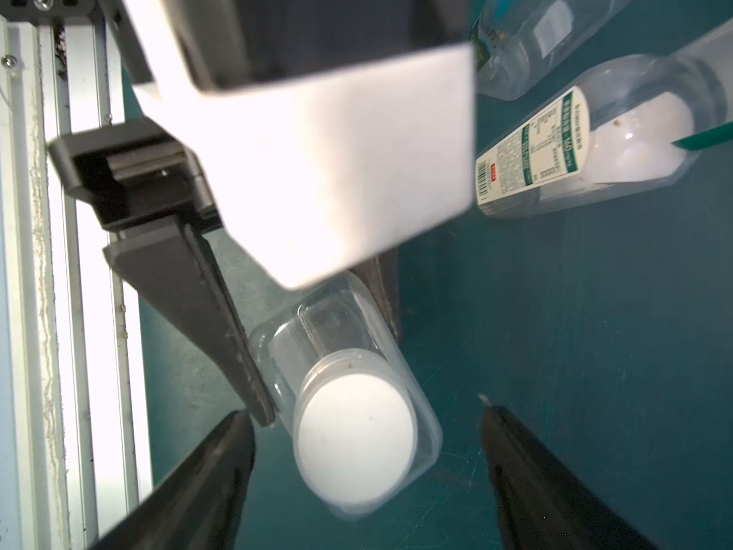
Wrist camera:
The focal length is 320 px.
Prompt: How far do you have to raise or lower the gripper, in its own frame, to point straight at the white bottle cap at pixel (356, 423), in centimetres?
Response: 0.3 cm up

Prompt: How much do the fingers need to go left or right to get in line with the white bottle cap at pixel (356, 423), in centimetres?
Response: 0.2 cm left

